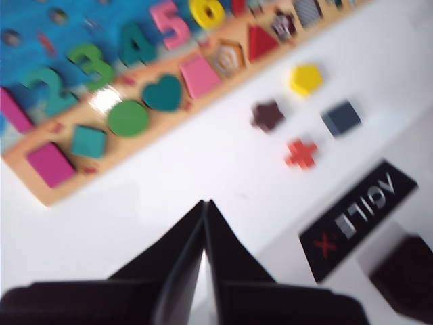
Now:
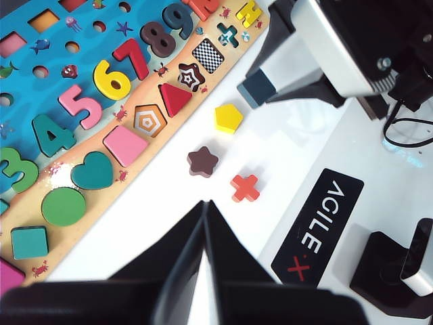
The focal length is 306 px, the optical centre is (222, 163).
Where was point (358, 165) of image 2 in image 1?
[419, 166]
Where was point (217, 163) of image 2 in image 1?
[281, 122]
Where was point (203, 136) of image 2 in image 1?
[276, 90]
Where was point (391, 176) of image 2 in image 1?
out of view
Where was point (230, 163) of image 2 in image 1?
[294, 125]
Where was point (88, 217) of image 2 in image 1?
[149, 136]
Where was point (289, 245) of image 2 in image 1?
[323, 221]
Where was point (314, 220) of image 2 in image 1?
[355, 205]
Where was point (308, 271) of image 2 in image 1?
[333, 251]
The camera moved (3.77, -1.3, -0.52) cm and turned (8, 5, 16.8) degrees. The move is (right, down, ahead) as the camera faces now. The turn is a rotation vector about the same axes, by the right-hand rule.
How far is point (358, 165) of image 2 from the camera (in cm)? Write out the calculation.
Same point in image 1: (419, 166)
Lens distortion: small
Without the rotation = (419, 166) rotated by (-8, -5, -16.8) degrees = (382, 157)
Parallax in x = 382 - 358 = 24 px
Pixels from centre = 382 - 222 = 160 px
Depth = (focal length * move right - pixels from centre * move ahead) / parallax = (306 * 3.77 - 160 * (-0.52)) / 24 = (1153.62 - (-83.2)) / 24 = 1236.82 / 24 = 51.5 cm
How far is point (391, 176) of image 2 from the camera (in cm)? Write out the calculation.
Same point in image 1: out of view, so can't triangulate
Estimated depth ~ 52.8 cm
